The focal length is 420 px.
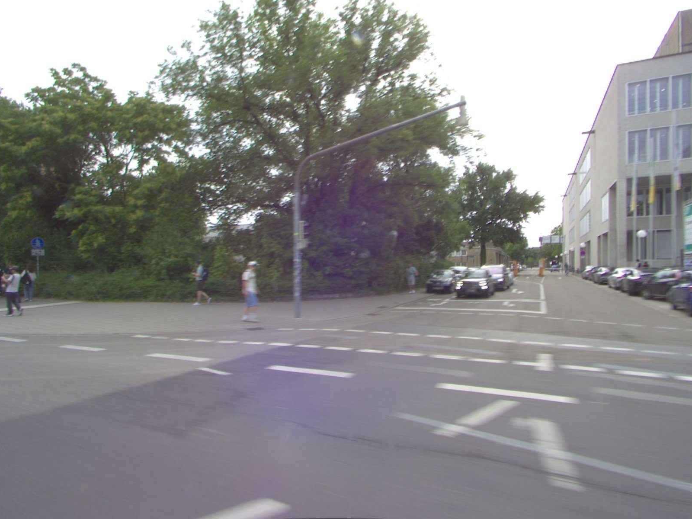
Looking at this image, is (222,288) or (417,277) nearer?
(222,288)

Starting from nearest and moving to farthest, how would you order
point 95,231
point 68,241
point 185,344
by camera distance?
1. point 185,344
2. point 95,231
3. point 68,241

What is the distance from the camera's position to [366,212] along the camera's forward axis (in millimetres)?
23780

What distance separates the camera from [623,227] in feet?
130

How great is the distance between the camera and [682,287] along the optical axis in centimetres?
1549

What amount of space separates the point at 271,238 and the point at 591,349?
16007 millimetres

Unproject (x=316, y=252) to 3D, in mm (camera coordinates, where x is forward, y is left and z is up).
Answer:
(21292, 1478, 320)

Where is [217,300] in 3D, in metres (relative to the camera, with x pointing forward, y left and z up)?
(18.67, 5.72, -1.78)

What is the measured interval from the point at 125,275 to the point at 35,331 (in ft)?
28.4

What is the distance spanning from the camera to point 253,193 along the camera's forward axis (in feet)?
77.1

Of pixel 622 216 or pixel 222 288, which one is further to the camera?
pixel 622 216

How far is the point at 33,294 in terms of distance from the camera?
19.6 metres

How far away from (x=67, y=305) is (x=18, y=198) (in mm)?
9390

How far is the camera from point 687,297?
14.6 meters

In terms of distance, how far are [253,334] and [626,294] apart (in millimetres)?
24011

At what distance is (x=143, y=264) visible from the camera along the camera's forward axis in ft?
63.9

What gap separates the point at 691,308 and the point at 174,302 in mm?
18938

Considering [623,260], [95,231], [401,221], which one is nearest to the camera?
[95,231]

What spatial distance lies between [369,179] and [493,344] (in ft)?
60.9

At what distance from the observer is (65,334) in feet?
35.4

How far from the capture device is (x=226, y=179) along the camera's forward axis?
2377cm

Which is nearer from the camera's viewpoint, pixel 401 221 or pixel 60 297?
pixel 60 297

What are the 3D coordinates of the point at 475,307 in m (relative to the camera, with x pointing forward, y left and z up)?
(17.77, -5.36, -1.91)
